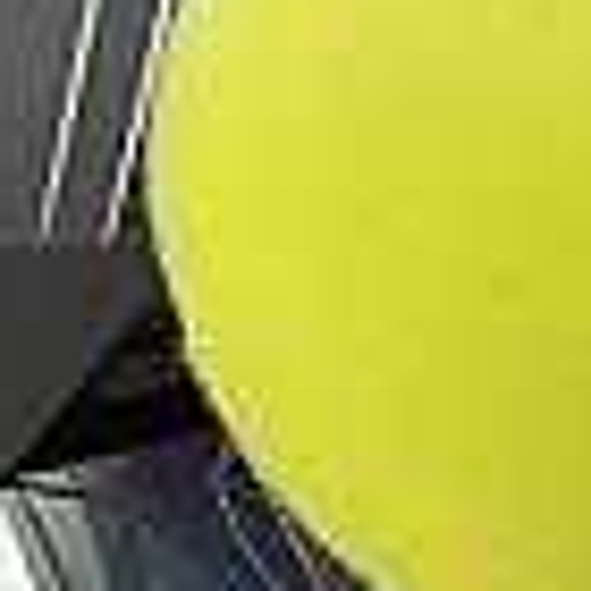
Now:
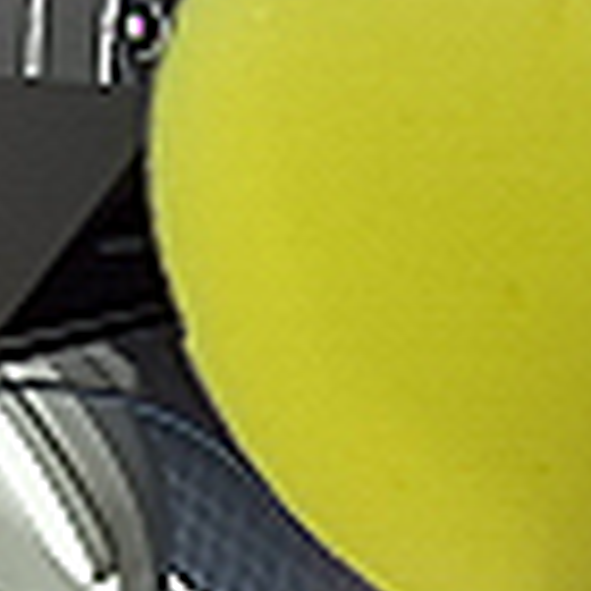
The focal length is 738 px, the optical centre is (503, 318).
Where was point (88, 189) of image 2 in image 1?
[97, 346]
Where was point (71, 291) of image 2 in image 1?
[70, 434]
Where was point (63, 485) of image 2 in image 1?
[38, 564]
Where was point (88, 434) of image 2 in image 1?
[70, 515]
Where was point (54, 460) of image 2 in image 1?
[33, 538]
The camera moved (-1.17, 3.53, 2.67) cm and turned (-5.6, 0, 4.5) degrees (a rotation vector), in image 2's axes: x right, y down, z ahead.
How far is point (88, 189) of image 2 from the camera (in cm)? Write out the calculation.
In image 1: (97, 346)
Lens distortion: small
Without the rotation = (97, 346) rotated by (5.6, 0, -4.5) degrees = (98, 306)
Disparity in y = 306 - 189 = 117 px
Pixels from centre = 306 - 318 = -12 px
Depth = (focal length × move down - pixels from centre × move ahead) / disparity = (738 × 3.53 - (-12) × 2.67) / 117 = (2605.14 - (-32.04)) / 117 = 2637.18 / 117 = 22.5 cm
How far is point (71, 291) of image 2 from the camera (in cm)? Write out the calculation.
In image 1: (70, 434)
Lens distortion: small
Without the rotation = (70, 434) rotated by (5.6, 0, -4.5) degrees = (83, 394)
Disparity in y = 394 - 291 = 103 px
Pixels from centre = 394 - 318 = 76 px
Depth = (focal length × move down - pixels from centre × move ahead) / disparity = (738 × 3.53 - 76 × 2.67) / 103 = (2605.14 - 202.92) / 103 = 2402.22 / 103 = 23.3 cm
